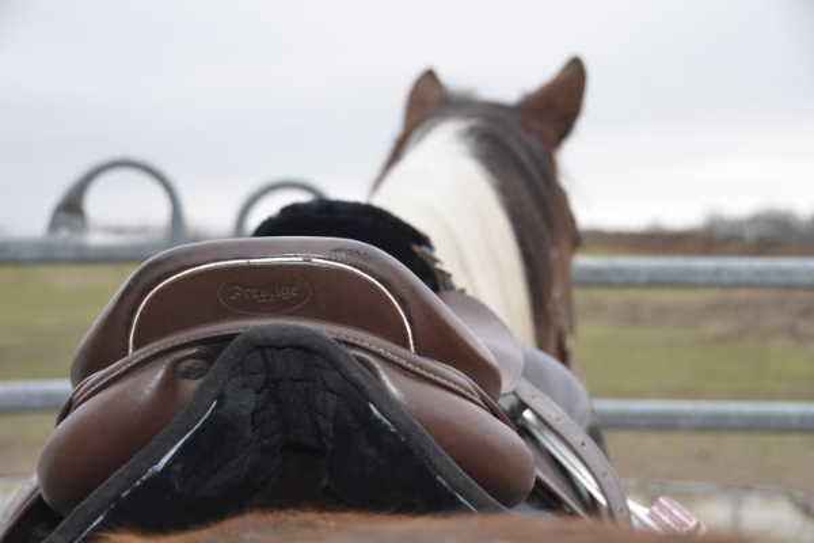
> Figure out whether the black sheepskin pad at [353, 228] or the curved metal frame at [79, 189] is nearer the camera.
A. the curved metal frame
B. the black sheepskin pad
B
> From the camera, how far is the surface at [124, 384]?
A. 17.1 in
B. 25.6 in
B
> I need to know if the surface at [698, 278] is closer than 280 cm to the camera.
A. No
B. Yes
B
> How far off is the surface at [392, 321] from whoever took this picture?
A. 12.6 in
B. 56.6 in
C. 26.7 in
C
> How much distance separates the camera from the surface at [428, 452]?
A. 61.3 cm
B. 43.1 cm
A
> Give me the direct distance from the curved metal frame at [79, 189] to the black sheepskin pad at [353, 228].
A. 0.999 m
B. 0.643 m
A
